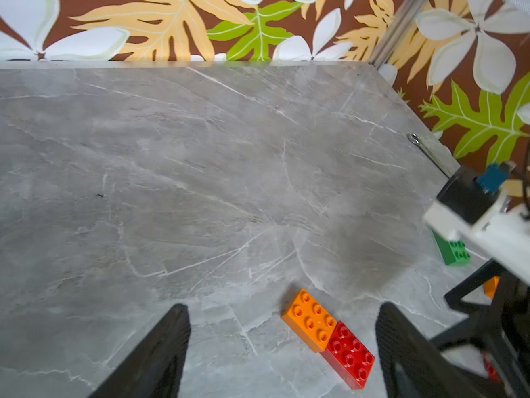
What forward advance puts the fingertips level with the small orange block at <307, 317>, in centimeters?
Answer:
12.0
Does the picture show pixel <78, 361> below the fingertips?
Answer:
yes
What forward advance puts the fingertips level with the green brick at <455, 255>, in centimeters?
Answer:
24.2
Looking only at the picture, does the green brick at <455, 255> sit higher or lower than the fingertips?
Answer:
higher
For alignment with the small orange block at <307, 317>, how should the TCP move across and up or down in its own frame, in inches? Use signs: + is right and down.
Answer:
[1.0, 6.6]
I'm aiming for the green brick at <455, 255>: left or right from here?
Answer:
right
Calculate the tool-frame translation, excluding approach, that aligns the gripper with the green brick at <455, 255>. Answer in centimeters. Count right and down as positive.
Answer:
[25.7, 20.6]
